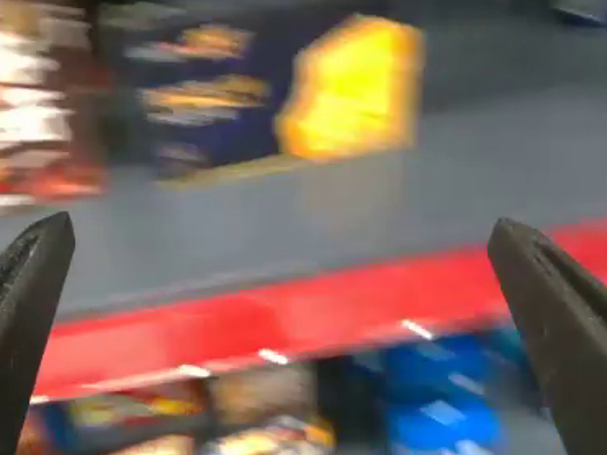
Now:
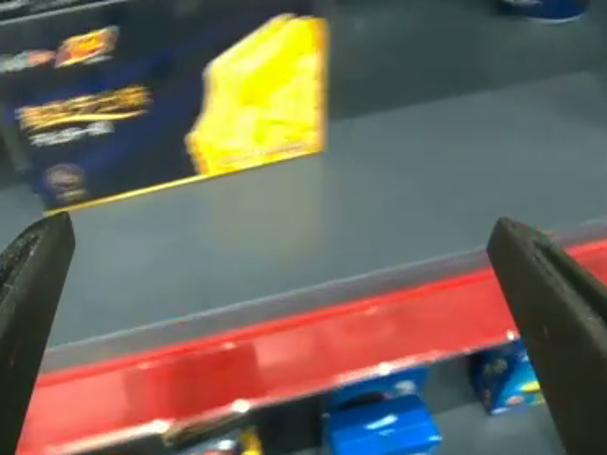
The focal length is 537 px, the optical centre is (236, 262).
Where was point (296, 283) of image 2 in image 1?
[376, 242]
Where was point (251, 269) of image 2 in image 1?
[336, 230]
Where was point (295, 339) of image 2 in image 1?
[374, 288]
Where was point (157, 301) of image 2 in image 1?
[256, 253]
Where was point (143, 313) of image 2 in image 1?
[244, 261]
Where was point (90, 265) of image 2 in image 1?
[197, 225]
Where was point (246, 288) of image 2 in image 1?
[332, 245]
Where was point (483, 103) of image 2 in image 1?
[545, 102]
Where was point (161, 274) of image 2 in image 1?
[258, 232]
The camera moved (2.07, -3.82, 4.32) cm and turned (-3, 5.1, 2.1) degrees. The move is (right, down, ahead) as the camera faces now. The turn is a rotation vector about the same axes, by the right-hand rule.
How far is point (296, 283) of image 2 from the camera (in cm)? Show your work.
In image 1: (376, 242)
Lens distortion: small
Corrected for the turn = (376, 242) rotated by (3, -5.1, -2.1) degrees = (325, 210)
Shift in y = 210 - 283 = -73 px
Pixels from centre = 210 - 262 = -52 px
Depth = (focal length × move down - pixels from centre × move ahead) / shift = (537 × (-3.82) - (-52) × 4.32) / (-73) = (-2051.34 - (-224.64)) / (-73) = -1826.7 / (-73) = 25.0 cm
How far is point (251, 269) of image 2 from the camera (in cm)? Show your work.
In image 1: (336, 230)
Lens distortion: small
Corrected for the turn = (336, 230) rotated by (3, -5.1, -2.1) degrees = (286, 199)
Shift in y = 199 - 269 = -70 px
Pixels from centre = 199 - 262 = -63 px
Depth = (focal length × move down - pixels from centre × move ahead) / shift = (537 × (-3.82) - (-63) × 4.32) / (-70) = (-2051.34 - (-272.16)) / (-70) = -1779.18 / (-70) = 25.4 cm
